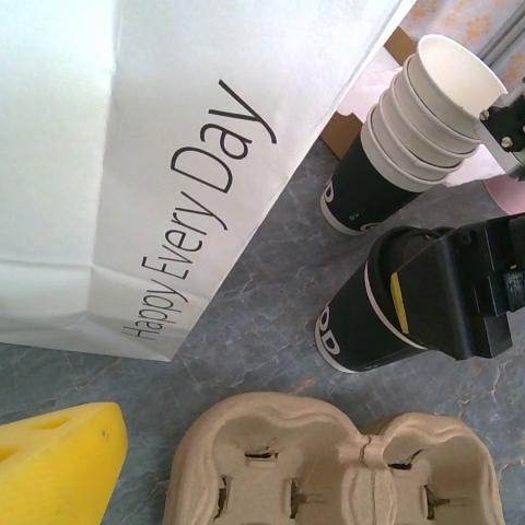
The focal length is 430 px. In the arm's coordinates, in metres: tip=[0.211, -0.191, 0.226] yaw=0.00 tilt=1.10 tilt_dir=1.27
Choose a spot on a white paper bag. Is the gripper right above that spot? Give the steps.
White paper bag: pixel (148, 128)
Spot straight below the gripper: (168, 485)
Gap right in the image ≈ -0.053 m
Gap up in the image ≈ 0.079 m
Image right, in the arm's axes = (cos(yaw), sin(yaw)) = (cos(0.00), sin(0.00)) = (1.000, 0.000)
Image up, in the arm's axes = (-sin(yaw), cos(yaw)) = (0.000, 1.000)
Move = gap right · image right + gap up · image up = -0.053 · (1.000, 0.000) + 0.079 · (0.000, 1.000) = (-0.053, 0.079) m
Target = tip + move = (0.211, -0.191) + (-0.053, 0.079) = (0.158, -0.112) m
Length of the move = √((-0.053)² + 0.079²) = 0.095 m
Lined up (within 0.02 m)? 0.095 ≥ 0.02, so no
